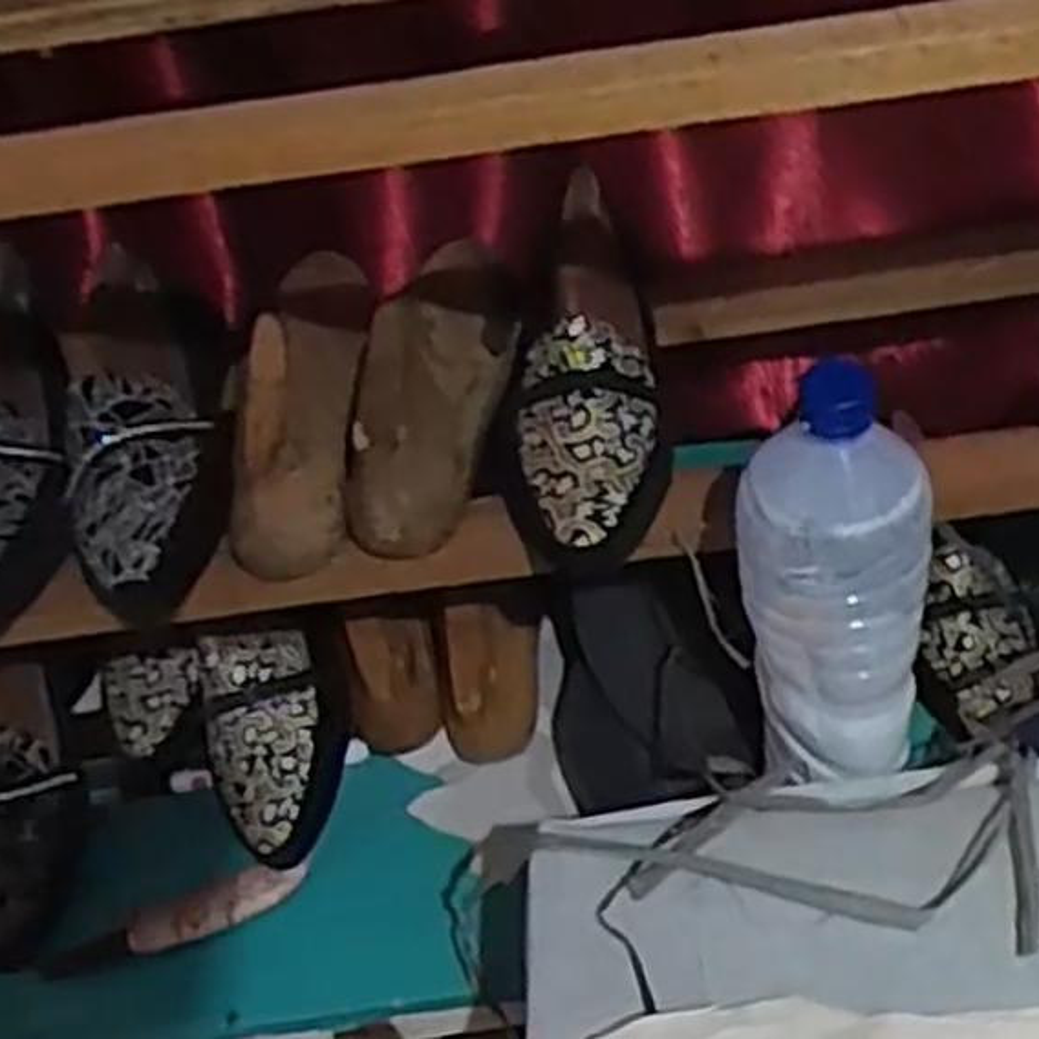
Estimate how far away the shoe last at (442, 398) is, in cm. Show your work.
Edge pixels: (471, 237), (390, 559)
Actual span across the line of sight ≈ 16.9 cm
Span in pixels = sqrt((471 - 390)^2 + (559 - 237)^2) = 332 px
Focal length ≈ 1350 px
Depth = focal length * actual span / span in pixels = 1350 * 16.9 / 332 = 68.7 cm
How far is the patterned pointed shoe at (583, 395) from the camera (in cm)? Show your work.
Edge pixels: (570, 176), (635, 550)
Actual span across the line of sight ≈ 19.6 cm
Span in pixels = sqrt((635 - 570)^2 + (550 - 176)^2) = 380 px
Depth = focal length * actual span / span in pixels = 1350 * 19.6 / 380 = 69.6 cm
